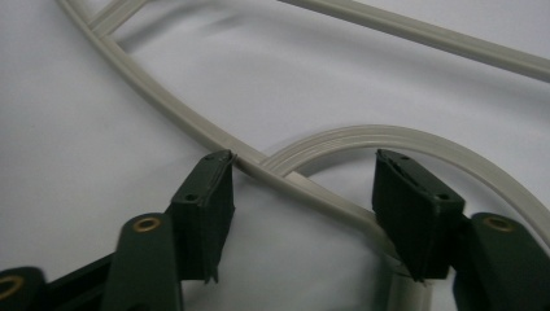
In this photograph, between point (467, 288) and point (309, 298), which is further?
point (309, 298)

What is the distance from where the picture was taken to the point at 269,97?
0.132 m

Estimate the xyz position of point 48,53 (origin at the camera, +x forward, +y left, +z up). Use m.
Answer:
(0.134, 0.109, 0.049)

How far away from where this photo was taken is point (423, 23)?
0.527 ft

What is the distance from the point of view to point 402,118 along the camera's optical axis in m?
0.131

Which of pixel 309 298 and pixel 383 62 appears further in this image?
pixel 383 62

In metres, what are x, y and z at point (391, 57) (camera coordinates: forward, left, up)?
(0.148, -0.061, 0.052)

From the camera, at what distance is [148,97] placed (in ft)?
0.405

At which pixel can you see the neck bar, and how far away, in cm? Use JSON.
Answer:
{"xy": [305, 188], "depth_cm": 10.5}

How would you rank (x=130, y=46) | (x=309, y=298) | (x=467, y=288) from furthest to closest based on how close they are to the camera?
(x=130, y=46) → (x=309, y=298) → (x=467, y=288)

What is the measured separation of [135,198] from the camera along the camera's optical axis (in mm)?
106

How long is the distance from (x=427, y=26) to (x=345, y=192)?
117 mm

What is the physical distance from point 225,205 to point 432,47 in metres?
0.145

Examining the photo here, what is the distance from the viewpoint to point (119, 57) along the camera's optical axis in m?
0.132

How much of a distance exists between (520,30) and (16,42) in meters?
0.272

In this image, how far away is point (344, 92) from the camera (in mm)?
136

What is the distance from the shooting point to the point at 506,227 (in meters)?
0.061

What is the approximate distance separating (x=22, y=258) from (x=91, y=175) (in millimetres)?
34
